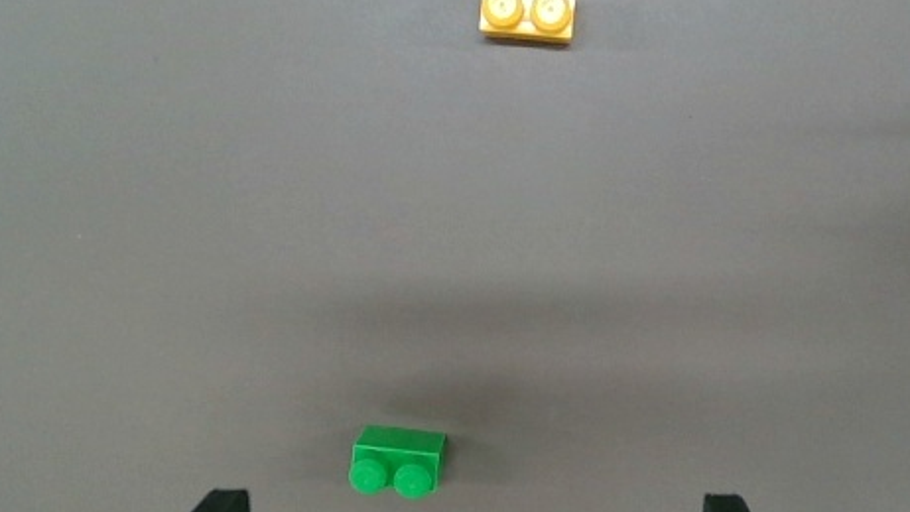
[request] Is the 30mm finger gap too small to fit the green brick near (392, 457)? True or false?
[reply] true
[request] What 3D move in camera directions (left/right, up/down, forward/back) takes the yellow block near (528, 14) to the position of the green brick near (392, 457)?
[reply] 97mm to the left; 305mm down; 46mm forward
